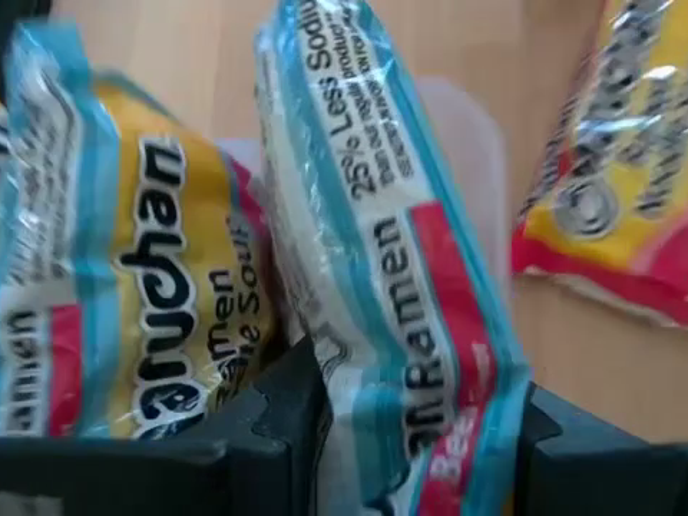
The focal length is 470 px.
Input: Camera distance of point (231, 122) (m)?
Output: 0.215
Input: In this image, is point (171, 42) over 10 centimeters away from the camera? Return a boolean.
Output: true
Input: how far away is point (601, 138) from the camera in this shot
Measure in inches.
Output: 6.4
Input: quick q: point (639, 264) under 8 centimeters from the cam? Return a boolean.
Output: false
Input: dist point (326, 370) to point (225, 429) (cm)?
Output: 2.3
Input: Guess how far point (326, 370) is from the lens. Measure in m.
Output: 0.079
